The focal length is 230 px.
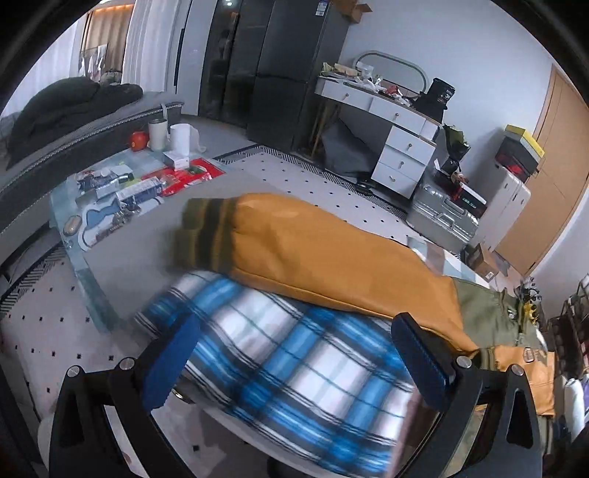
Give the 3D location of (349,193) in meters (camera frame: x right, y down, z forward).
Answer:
(0.373, -0.398, 1.460)

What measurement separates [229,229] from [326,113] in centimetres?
168.8

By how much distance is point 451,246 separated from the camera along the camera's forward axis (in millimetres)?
1205

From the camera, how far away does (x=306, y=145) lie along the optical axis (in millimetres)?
1680

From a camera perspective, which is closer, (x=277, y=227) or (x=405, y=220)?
(x=277, y=227)

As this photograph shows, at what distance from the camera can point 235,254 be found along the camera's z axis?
160 millimetres

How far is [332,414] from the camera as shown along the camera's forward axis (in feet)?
0.397

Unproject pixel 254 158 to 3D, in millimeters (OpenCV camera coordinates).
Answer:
(-285, -678, 1519)

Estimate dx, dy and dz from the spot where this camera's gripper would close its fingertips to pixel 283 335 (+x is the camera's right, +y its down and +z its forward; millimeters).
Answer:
(-7, 24, 21)

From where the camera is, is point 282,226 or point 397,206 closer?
point 282,226

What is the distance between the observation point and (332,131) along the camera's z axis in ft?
5.046

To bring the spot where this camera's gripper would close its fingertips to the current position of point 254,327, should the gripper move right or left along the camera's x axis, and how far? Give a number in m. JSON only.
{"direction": "left", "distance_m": 0.027}

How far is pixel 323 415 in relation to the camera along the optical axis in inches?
4.75

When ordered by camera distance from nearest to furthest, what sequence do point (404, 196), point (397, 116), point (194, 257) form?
point (194, 257), point (397, 116), point (404, 196)

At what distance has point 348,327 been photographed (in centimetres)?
16.2

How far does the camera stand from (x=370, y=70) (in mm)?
1109

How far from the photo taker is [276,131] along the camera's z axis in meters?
1.572

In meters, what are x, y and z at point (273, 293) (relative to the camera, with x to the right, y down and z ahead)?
(-0.016, 0.031, 0.168)

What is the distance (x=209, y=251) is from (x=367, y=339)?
0.449 ft

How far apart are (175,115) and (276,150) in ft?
2.957

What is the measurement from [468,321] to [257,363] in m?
0.350

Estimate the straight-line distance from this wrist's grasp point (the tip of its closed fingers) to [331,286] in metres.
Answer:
0.043

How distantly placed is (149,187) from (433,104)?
1.576 meters

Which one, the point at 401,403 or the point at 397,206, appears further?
the point at 397,206

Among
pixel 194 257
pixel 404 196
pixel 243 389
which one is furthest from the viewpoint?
pixel 404 196

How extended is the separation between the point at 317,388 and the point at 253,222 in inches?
4.93

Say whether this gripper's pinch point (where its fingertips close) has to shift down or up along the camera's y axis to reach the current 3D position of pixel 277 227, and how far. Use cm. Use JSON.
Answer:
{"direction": "up", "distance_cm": 5.4}
